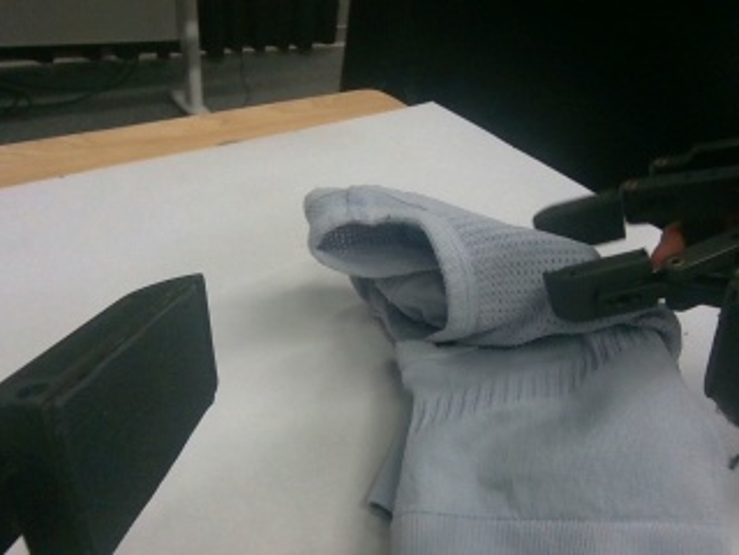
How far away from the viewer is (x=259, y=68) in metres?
2.274

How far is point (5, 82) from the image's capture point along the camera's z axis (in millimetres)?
1780

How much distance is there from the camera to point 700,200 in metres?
0.209

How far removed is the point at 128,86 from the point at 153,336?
214.9 centimetres

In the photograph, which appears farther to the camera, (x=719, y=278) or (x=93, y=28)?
(x=93, y=28)

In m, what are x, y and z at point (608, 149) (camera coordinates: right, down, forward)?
(0.418, -0.224, 0.842)

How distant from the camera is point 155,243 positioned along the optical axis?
1.105 feet

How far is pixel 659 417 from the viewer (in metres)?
0.190

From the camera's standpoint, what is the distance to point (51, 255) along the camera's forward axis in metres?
0.315

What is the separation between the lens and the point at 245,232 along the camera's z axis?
1.179 feet

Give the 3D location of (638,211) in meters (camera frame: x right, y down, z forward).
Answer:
(0.126, -0.031, 0.224)

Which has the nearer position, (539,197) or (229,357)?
(229,357)

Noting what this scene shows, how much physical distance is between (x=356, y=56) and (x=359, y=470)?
1.437 m

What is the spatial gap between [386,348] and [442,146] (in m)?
0.290

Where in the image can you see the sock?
[525, 394]

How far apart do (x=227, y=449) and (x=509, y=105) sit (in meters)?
1.004

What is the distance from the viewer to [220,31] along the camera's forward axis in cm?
222.0

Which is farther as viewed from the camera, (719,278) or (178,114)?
(178,114)
